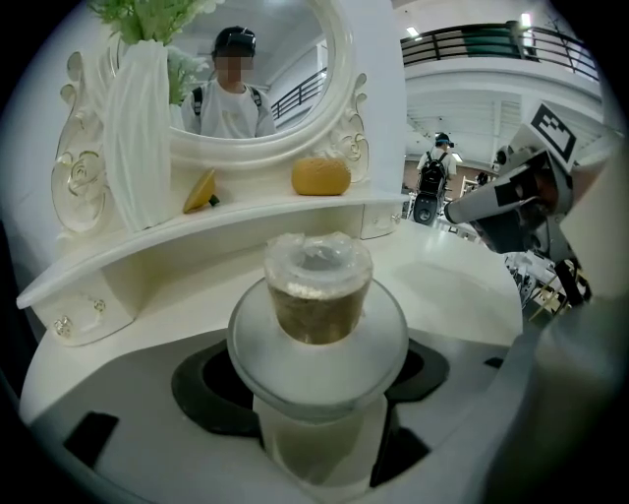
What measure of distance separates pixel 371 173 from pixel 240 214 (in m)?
0.45

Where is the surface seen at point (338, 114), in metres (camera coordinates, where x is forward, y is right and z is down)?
(0.246, 0.050, -0.291)

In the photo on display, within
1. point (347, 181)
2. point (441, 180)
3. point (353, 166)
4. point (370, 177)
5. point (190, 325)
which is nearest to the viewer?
point (190, 325)

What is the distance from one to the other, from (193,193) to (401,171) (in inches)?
28.61

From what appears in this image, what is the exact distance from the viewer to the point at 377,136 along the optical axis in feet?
1.27

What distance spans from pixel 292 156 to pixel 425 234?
1.248ft

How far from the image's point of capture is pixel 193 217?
0.413 feet

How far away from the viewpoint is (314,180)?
200mm

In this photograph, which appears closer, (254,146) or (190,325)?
(190,325)

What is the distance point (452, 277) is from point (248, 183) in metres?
0.37

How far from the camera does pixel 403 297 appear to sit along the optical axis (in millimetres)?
158

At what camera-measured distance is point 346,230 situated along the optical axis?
30.8 cm

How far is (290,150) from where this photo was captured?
0.749 feet

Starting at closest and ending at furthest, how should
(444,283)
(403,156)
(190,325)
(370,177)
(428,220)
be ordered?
1. (190,325)
2. (444,283)
3. (370,177)
4. (403,156)
5. (428,220)

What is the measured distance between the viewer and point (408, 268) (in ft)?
0.70

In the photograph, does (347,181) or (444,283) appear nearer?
(444,283)

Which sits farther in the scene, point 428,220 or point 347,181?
point 428,220

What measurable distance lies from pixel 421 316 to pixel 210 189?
283 mm

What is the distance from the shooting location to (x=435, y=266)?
0.712 feet

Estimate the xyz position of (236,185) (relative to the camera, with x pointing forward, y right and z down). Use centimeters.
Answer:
(21.0, -12.5, -10.6)

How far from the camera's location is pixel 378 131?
383mm

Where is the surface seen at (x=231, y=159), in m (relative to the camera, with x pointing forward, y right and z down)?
(0.182, -0.123, -0.136)

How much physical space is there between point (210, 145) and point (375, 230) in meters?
0.33
